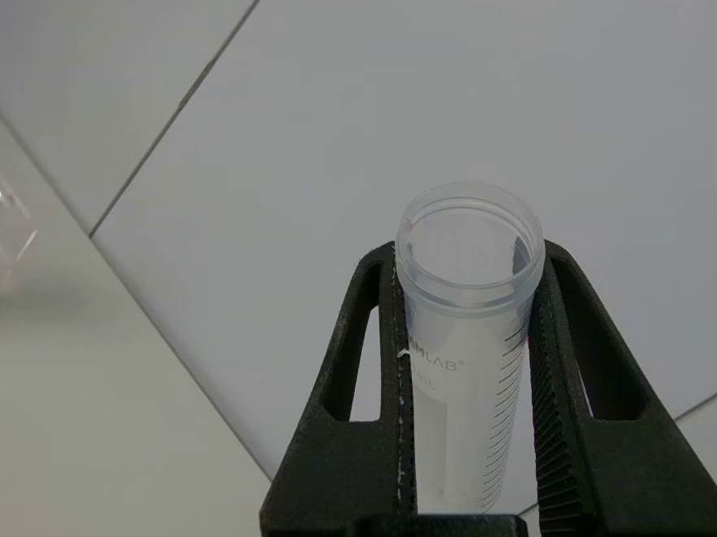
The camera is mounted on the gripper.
Q1. camera to the surface at (633, 503) distance pls
Report lengths in inches.
A1. About 3.3 inches from the camera.

Q2. What's the camera's distance to the surface at (581, 250) in inches?
A2. Close to 12.3 inches.

Q3. Say the depth of the surface at (252, 505). Report lengths in inches.
A3. About 16.2 inches from the camera.

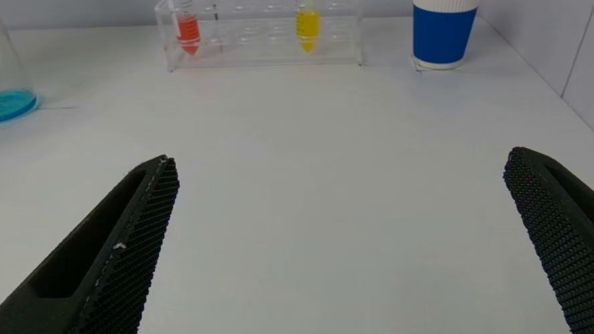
Q4. camera to the surface at (211, 95) distance pls
Report lengths in inches.
A4. About 18.9 inches from the camera.

Q5. What's the camera's distance to the surface at (440, 255) in inches?
A5. Close to 10.9 inches.

Q6. Say the depth of the surface at (234, 142). Report lengths in inches.
A6. About 15.7 inches from the camera.

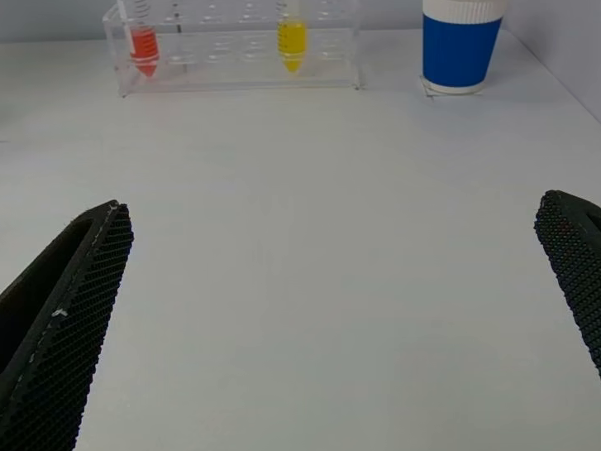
Q7. camera to the surface at (418, 74) distance pls
Report lengths in inches.
A7. About 21.6 inches from the camera.

Q8. What's the camera's distance to the surface at (231, 136) in inches?
A8. Close to 17.9 inches.

Q9. Say the depth of the surface at (135, 121). Report lengths in inches.
A9. About 19.0 inches from the camera.

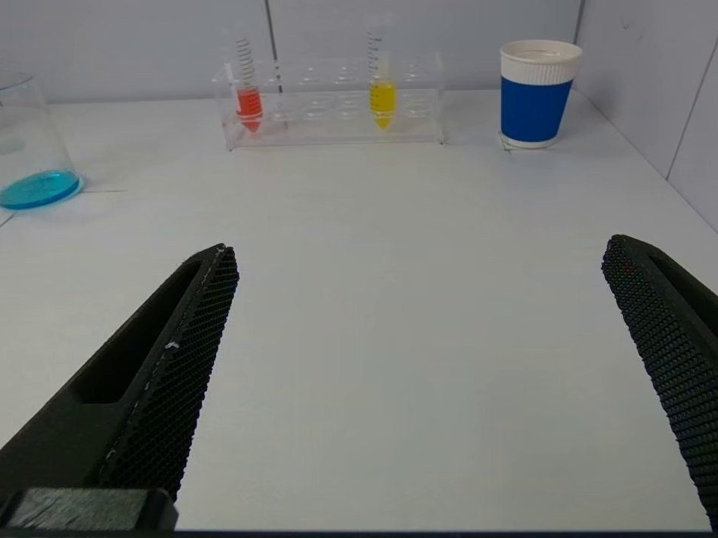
Q10. camera to the surface at (72, 354) distance pls
Report lengths in inches.
A10. About 11.9 inches from the camera.

Q11. What's the camera's distance to the surface at (123, 161) in inches?
A11. Close to 20.9 inches.

Q12. Say the depth of the surface at (697, 360). Report lengths in inches.
A12. About 3.3 inches from the camera.

